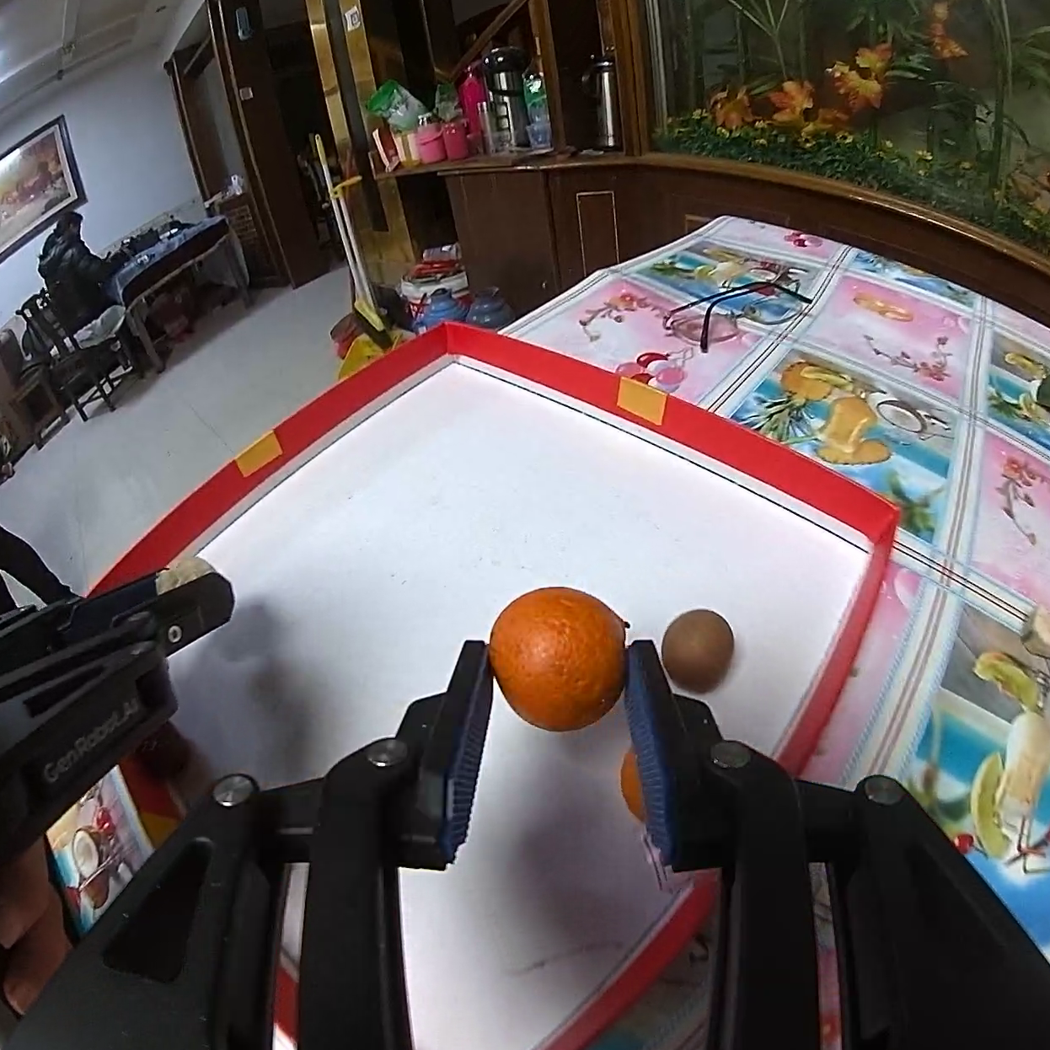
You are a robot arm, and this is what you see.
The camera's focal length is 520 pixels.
Does the orange at [558, 646] measure narrower than 1.5 cm? Yes or no?
No.
Assuming the camera doesn't move, which way should the kiwi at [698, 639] be pushed sideways so it sits in the horizontal centre of the image?
Left.
compared to the orange at [558, 646], is the kiwi closer to or farther from the camera?
Farther.
